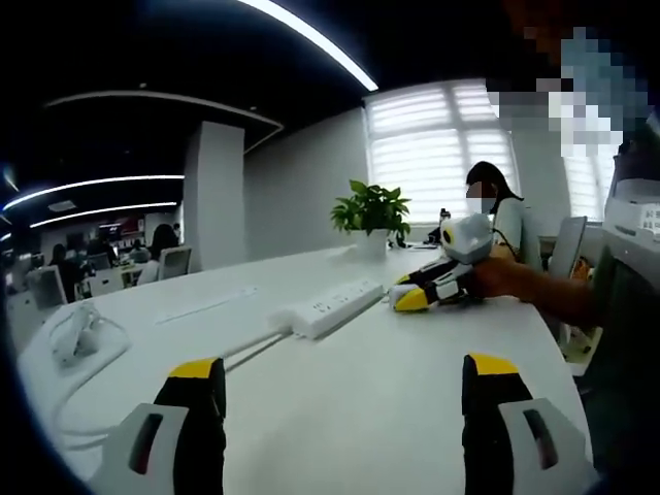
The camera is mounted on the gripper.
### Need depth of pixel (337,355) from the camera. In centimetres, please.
22.1

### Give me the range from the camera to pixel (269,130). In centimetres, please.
307.6

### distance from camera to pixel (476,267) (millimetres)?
294

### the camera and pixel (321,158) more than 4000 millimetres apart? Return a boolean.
false

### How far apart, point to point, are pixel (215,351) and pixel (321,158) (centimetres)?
292.8

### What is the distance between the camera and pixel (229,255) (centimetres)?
295.9

